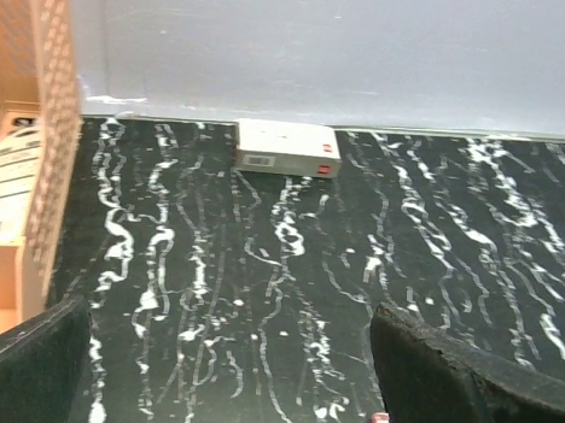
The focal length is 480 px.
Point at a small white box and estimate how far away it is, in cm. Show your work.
Pixel: (303, 150)
Edges: (237, 143), (338, 153)
Span in pixels = sqrt((338 - 237)^2 + (153 - 143)^2) = 101 px
Physical span: about 11.3 cm
Distance = focal length * physical span / span in pixels = 480 * 11.3 / 101 = 53.7 cm
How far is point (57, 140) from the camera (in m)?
0.438
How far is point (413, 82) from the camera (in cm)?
60.3
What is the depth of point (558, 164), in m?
0.631
